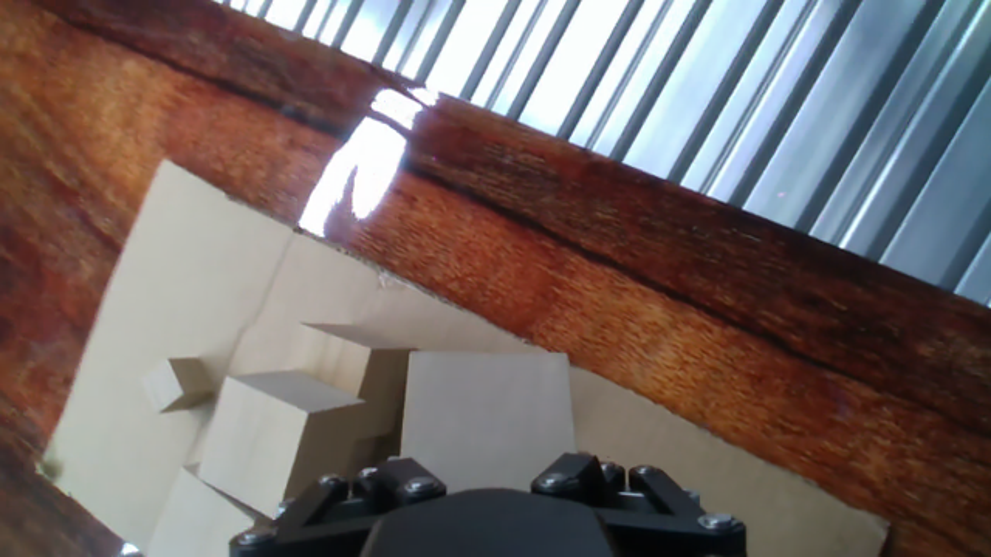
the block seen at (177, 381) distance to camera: 51.6 centimeters
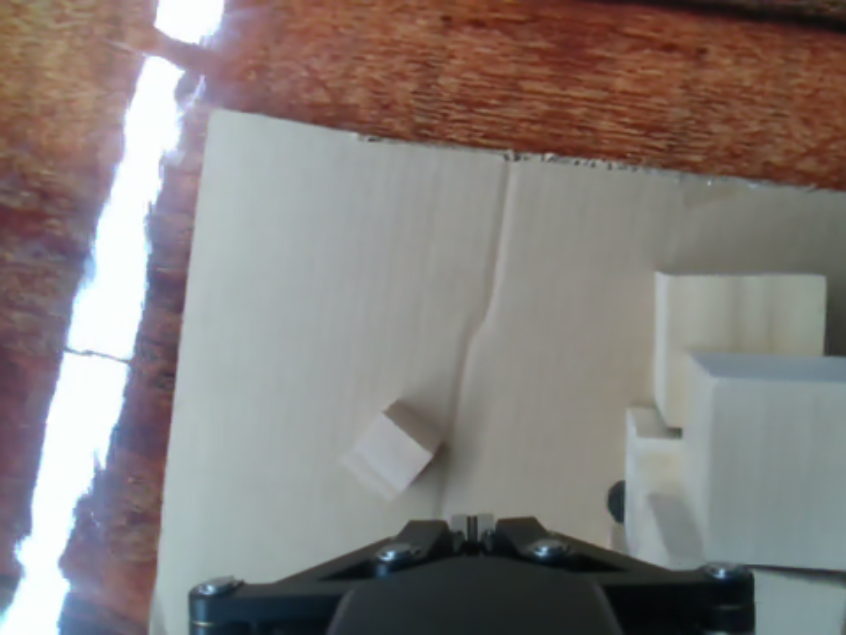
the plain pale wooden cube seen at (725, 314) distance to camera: 30.8 centimeters
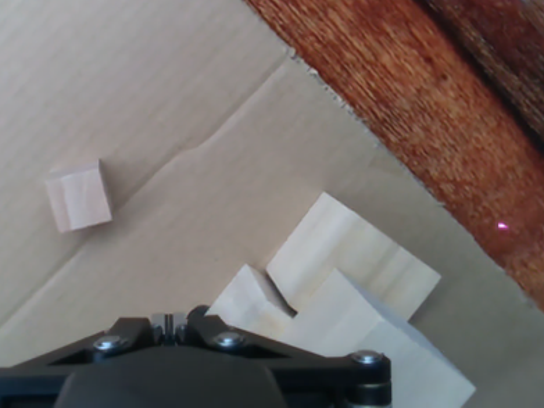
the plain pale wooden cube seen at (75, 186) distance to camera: 33.9 centimeters
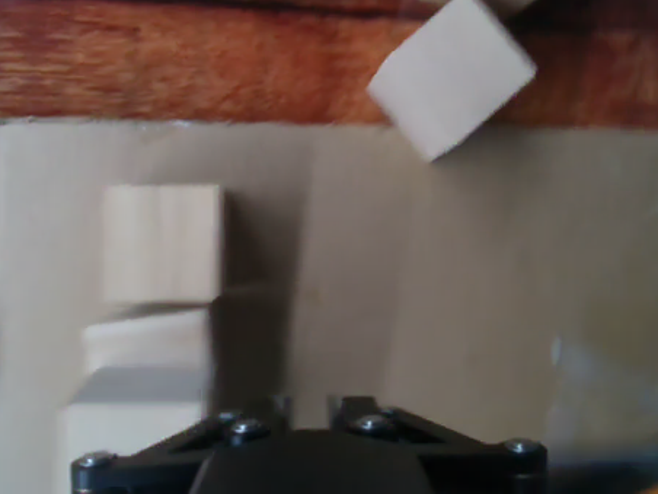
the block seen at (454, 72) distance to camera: 36.3 centimeters
